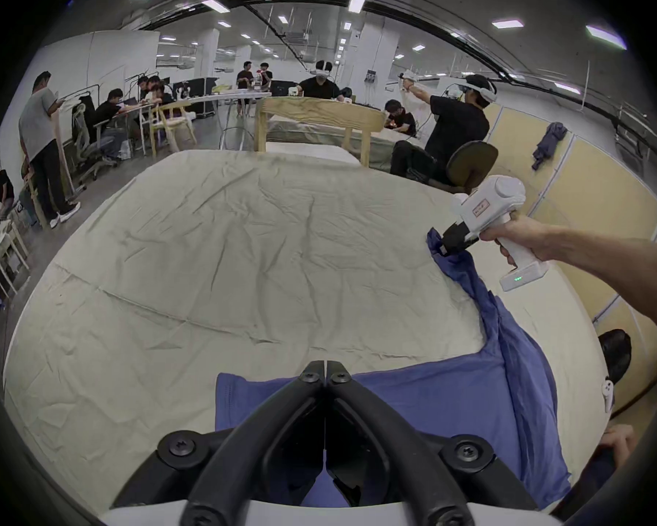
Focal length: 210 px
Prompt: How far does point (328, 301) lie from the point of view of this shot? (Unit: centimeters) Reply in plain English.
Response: In camera coordinates, point (328, 301) has a depth of 28.7 cm.

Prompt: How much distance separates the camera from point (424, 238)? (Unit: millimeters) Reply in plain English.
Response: In this image, the depth of point (424, 238) is roughly 460 mm.

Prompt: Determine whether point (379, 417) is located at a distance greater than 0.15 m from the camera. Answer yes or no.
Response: No.

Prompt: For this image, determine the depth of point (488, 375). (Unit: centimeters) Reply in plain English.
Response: In camera coordinates, point (488, 375) has a depth of 23.1 cm.

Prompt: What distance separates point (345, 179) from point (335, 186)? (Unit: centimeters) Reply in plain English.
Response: The straight-line distance between point (345, 179) and point (335, 186) is 7.8 cm.

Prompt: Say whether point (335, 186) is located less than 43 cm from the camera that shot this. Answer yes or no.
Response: No.

